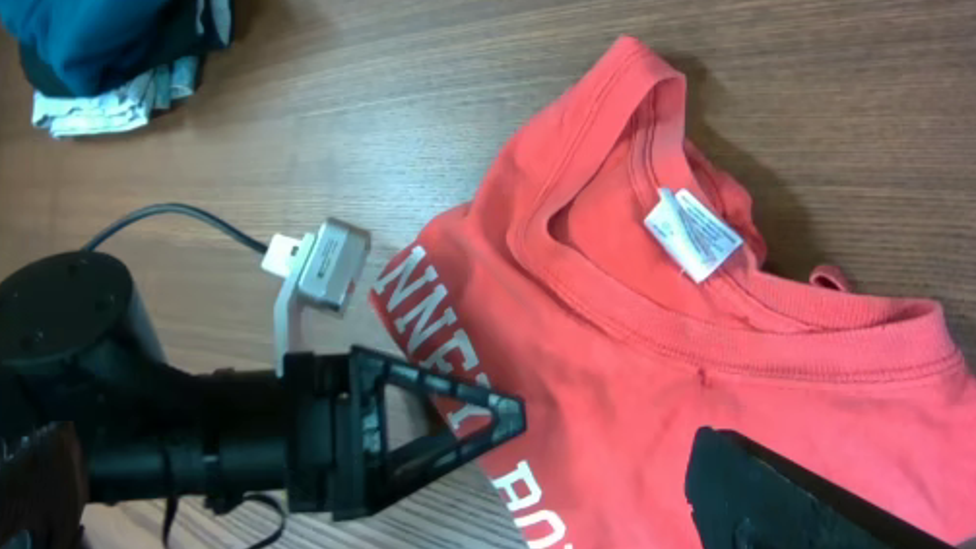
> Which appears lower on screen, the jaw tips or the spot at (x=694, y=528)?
the spot at (x=694, y=528)
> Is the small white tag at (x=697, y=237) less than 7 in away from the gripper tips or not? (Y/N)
N
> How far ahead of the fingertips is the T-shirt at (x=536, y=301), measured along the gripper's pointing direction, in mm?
194 mm
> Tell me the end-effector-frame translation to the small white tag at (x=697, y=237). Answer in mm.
126 mm right, 45 mm down, 171 mm forward
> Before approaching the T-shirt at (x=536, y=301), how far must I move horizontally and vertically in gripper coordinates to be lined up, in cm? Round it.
7 cm right, 9 cm down
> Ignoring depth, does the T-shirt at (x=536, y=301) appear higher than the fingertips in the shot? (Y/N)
Y
